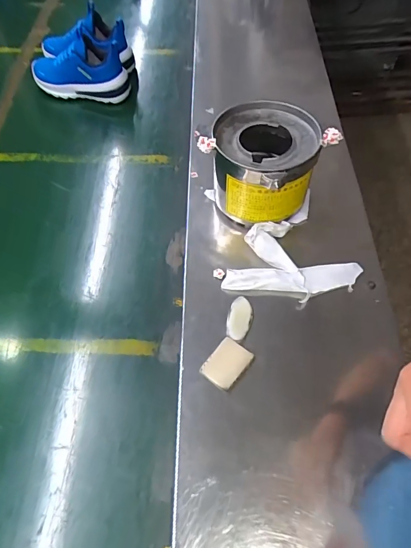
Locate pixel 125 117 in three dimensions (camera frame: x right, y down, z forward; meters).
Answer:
(-0.161, -0.315, 0.768)

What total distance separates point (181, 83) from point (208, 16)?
12.44 inches

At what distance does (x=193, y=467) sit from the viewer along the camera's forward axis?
39.4 centimetres

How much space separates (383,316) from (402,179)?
1238 millimetres

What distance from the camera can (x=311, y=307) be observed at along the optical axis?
49.9 cm

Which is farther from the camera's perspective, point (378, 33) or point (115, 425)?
point (378, 33)

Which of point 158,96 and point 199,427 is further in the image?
point 158,96

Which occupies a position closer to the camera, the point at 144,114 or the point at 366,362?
the point at 366,362

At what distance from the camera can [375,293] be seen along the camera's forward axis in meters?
0.498

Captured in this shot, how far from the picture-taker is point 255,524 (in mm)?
371

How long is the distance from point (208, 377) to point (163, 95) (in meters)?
0.553

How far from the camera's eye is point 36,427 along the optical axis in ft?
1.446

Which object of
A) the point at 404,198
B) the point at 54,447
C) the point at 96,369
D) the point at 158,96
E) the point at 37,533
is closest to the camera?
the point at 37,533

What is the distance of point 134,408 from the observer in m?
0.446

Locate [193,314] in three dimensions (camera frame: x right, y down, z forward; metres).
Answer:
(-0.015, 0.051, 0.482)

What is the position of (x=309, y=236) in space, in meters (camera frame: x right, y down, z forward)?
(0.147, -0.053, 0.542)

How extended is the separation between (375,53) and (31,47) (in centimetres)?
128.5

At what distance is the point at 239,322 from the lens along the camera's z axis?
47.2cm

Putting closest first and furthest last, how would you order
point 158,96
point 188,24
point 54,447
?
point 54,447 → point 158,96 → point 188,24

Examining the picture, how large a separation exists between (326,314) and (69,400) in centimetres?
33.8

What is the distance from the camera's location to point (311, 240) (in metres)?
0.539

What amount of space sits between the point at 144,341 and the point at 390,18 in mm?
1702

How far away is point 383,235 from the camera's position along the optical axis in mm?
1393
